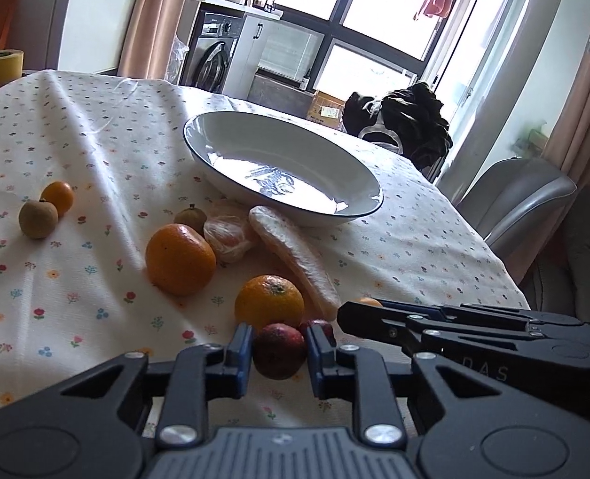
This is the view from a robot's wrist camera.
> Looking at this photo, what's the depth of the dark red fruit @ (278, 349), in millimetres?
124
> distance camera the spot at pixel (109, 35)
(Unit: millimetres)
899
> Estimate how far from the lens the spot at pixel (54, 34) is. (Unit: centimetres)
68.0
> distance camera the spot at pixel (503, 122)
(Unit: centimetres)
115.8
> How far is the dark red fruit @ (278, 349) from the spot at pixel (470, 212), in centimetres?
135.3
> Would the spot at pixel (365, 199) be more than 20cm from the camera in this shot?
Yes
